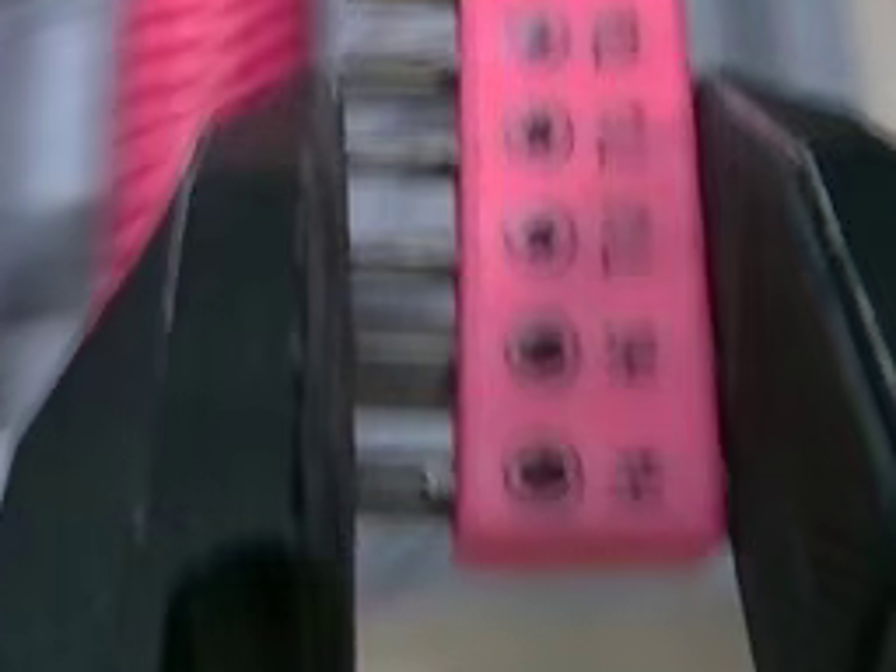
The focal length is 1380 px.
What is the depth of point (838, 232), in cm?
6.7
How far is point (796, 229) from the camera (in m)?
0.069
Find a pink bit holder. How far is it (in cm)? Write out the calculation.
Location: (582, 225)
Edges: (460, 229), (701, 229)
Size in the image = 701 − 460 = 241 px
Real size ≈ 1.5 cm
Distance from the camera = focal length × real size / size in the image = 1380 × 1.5 / 241 = 8.6 cm
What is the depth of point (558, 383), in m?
0.080
